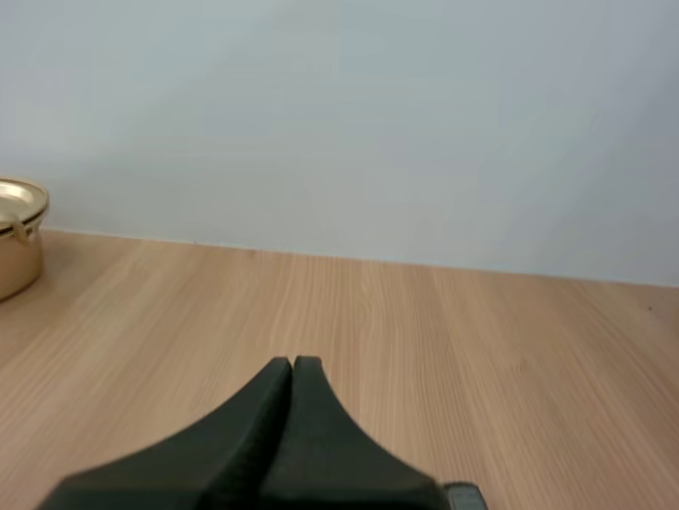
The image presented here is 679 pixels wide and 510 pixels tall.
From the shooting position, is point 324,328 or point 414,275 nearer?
point 324,328

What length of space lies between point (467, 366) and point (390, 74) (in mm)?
282

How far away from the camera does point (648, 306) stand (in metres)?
0.458

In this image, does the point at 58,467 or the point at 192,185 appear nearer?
the point at 58,467

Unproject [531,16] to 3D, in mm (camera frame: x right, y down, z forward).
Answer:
(176, -219, 381)

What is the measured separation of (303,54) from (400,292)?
256 mm

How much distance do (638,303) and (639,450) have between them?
230 millimetres

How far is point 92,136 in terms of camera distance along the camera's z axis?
448mm

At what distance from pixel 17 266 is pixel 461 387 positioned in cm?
39.5

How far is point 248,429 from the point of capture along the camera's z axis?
7.0 centimetres

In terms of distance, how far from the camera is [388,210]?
18.60 inches

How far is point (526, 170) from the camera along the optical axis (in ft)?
1.462

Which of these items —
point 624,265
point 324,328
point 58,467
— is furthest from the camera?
point 624,265

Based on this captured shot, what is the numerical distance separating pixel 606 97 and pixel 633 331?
0.237 meters

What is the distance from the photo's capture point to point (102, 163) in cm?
46.3

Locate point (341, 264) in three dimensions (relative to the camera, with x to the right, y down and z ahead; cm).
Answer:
(0.2, 1.1, 48.6)

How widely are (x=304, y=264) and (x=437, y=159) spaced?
186mm

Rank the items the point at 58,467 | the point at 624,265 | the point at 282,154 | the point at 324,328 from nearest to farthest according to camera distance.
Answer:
the point at 58,467 → the point at 324,328 → the point at 282,154 → the point at 624,265

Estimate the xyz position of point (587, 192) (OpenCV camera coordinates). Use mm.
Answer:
(273, -69, 454)

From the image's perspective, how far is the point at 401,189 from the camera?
460 mm

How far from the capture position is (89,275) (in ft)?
1.385

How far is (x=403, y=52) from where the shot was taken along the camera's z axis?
39.8 cm

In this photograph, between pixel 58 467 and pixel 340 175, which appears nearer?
pixel 58 467
